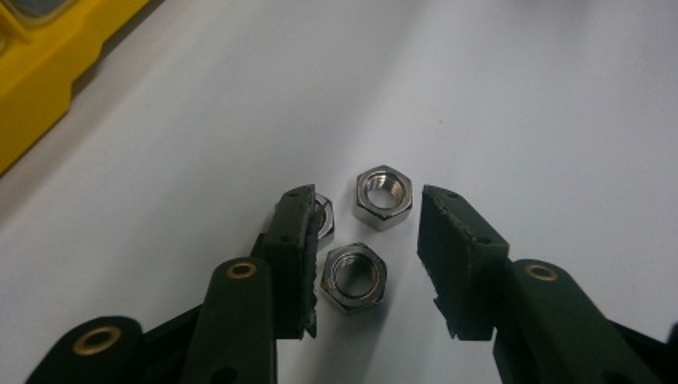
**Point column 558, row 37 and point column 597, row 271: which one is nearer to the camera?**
point column 597, row 271

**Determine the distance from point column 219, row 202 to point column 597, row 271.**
0.144 m

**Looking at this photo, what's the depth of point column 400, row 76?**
0.169 m

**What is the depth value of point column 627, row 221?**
0.137 m

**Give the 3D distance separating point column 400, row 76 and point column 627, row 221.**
0.114 m

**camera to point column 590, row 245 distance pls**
0.132 m

